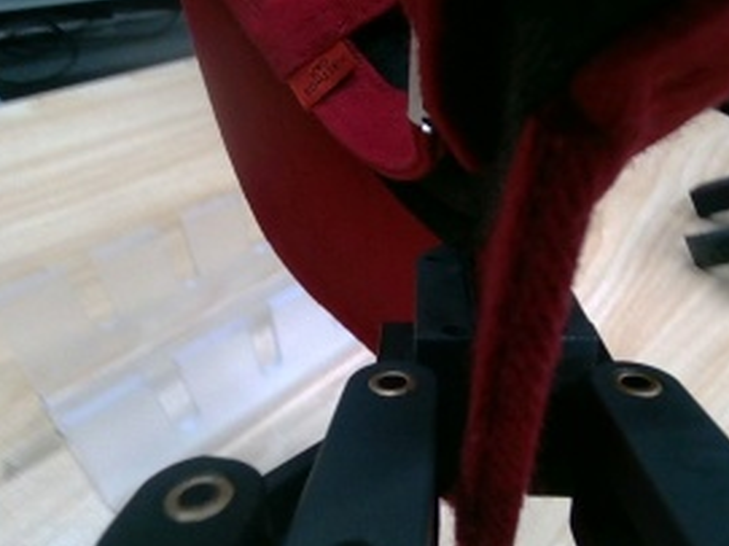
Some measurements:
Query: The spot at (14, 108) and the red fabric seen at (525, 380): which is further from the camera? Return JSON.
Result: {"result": "spot at (14, 108)"}
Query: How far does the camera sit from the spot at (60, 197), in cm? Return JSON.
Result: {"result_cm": 36.4}
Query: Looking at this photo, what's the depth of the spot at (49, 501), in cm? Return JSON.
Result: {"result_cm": 23.6}
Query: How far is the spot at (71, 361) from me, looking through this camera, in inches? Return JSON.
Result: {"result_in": 10.3}
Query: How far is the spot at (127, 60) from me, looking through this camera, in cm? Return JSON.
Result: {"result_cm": 185.6}
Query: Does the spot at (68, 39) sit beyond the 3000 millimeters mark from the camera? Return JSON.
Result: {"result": false}
